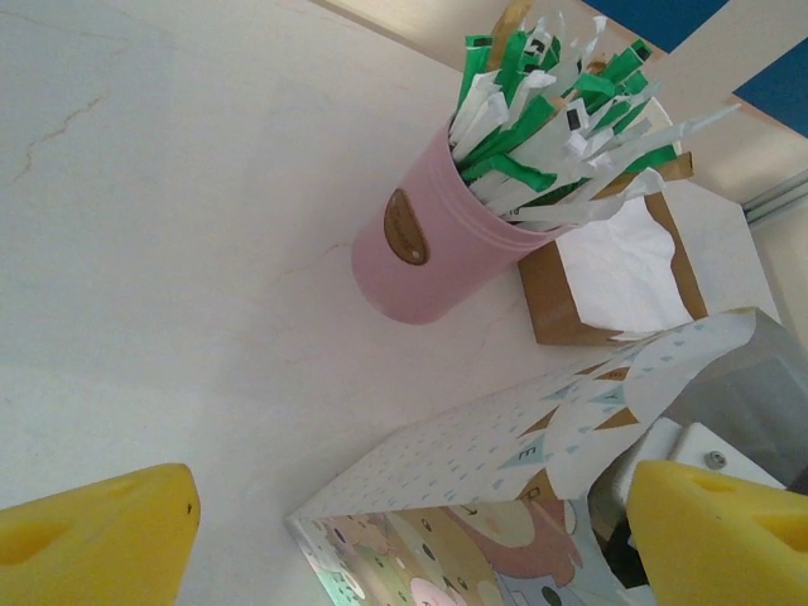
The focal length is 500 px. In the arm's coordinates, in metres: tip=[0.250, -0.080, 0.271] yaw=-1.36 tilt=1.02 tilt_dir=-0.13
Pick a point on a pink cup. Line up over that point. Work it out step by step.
Pink cup: pixel (433, 245)
Going straight down, the gripper lands at: (207, 539)
Error right in the picture ≈ 0.098 m
Error up in the picture ≈ 0.175 m
Picture right, in the arm's axes = (cos(yaw), sin(yaw)) = (cos(-1.36), sin(-1.36)) = (0.209, -0.978)
Picture up, in the arm's axes = (-sin(yaw), cos(yaw)) = (0.978, 0.209)
Move = error right * picture right + error up * picture up = 0.098 * (0.209, -0.978) + 0.175 * (0.978, 0.209) = (0.192, -0.059) m
New position = tip + move = (0.250, -0.080) + (0.192, -0.059) = (0.442, -0.139) m
Length of the move = sqrt(0.192^2 + (-0.059)^2) = 0.201 m
Already lined up (within 0.02 m)? 0.201 >= 0.02, so no
